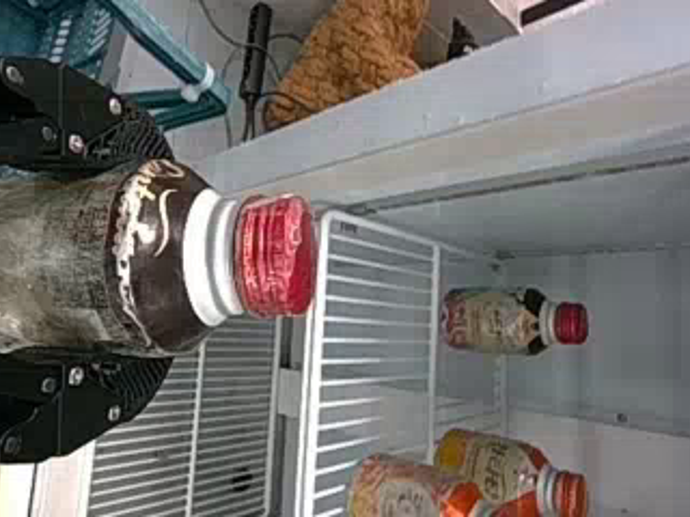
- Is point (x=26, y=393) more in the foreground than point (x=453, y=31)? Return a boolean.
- true
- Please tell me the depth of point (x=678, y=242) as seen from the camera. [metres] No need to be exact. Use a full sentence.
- The distance from the camera to point (x=678, y=242) comes out to 0.47m.
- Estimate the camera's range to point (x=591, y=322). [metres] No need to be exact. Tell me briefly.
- The range from the camera to point (x=591, y=322) is 0.55m.
